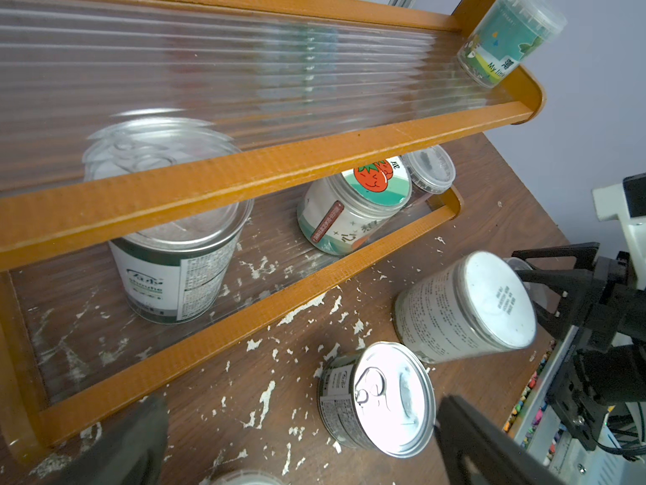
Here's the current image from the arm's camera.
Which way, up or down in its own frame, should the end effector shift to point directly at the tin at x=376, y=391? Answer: down
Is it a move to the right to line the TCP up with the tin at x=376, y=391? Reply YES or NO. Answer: YES
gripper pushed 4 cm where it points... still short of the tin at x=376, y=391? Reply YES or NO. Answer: YES
